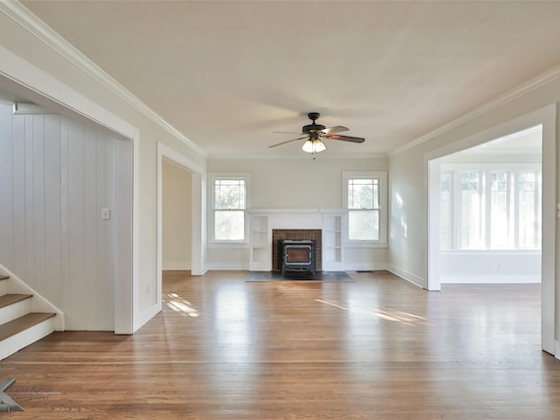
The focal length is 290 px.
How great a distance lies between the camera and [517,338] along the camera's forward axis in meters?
2.96

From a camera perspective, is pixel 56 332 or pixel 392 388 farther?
pixel 56 332

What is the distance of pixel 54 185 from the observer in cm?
335

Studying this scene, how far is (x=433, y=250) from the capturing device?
487 cm

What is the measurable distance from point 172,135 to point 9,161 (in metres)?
1.94

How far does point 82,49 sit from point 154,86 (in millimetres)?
706

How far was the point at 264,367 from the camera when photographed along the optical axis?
2.50 metres

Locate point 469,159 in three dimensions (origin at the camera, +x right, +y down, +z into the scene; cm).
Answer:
(371, -98, 551)

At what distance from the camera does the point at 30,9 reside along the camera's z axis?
189 centimetres

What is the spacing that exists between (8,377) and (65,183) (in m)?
1.88

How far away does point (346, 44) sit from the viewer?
2.17 metres

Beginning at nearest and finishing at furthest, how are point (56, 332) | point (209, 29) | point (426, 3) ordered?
point (426, 3)
point (209, 29)
point (56, 332)

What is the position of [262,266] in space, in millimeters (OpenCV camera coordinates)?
(-386, 1264, 6596)

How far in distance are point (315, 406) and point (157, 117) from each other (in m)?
3.71

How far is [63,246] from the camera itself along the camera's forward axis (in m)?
3.35

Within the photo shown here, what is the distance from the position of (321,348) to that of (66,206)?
124 inches

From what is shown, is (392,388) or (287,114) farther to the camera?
(287,114)

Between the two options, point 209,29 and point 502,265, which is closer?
point 209,29

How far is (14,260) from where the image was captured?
3.37m

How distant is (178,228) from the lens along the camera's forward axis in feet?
22.5

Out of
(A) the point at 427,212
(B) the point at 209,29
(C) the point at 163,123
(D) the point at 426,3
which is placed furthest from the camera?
(A) the point at 427,212

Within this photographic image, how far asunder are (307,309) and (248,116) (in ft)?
8.98

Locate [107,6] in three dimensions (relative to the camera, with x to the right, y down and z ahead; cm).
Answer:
(-105, -125, 183)
